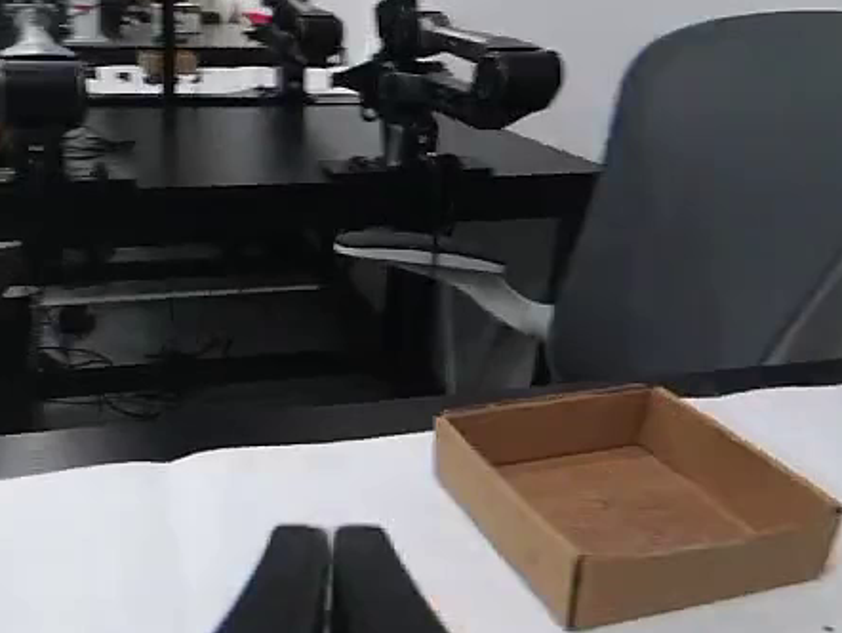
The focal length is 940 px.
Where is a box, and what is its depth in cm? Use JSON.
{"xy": [629, 506], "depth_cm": 53.4}
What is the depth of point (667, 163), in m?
1.150
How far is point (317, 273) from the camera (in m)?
3.109
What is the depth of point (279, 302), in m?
2.898
